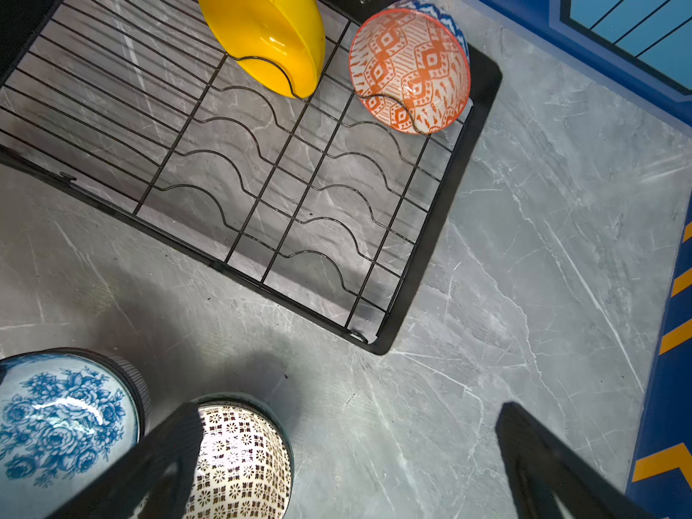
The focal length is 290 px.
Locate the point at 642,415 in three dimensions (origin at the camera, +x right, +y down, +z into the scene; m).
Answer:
(0.374, 0.183, 0.361)

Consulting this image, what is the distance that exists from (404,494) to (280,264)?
0.843 feet

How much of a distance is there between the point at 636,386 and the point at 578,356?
85mm

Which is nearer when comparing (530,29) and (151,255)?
(151,255)

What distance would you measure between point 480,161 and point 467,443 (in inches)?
11.79

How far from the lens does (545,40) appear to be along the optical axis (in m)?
0.388

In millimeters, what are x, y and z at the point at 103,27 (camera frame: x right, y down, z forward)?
(-246, -221, 297)

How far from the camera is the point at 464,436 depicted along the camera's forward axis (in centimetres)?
31.9

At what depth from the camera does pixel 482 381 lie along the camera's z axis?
1.068 ft

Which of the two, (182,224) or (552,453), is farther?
(182,224)

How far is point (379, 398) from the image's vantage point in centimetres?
31.0

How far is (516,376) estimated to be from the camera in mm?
331

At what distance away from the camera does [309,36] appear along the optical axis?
228 mm

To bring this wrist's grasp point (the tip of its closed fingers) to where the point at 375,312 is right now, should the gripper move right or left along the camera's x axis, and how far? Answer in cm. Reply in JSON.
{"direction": "right", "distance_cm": 3.0}

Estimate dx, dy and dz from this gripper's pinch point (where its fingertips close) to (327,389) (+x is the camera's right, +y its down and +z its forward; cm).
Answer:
(-2.0, 7.7, 20.9)

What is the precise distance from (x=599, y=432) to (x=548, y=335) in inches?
4.80

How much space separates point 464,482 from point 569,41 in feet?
1.749

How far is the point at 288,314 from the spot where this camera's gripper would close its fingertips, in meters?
0.216

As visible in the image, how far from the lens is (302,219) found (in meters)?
0.307

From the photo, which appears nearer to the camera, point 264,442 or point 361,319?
point 264,442

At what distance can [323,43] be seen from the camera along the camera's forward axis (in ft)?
0.819

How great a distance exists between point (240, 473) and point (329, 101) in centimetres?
33.2

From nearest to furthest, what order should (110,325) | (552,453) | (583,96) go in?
(552,453), (110,325), (583,96)

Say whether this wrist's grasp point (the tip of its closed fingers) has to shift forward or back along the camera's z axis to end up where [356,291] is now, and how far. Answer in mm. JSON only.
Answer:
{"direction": "forward", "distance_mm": 215}

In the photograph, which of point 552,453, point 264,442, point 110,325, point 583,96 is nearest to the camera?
point 552,453

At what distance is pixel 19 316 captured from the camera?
0.276 m

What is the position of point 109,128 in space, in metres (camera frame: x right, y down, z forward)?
(-0.233, -0.121, 0.292)
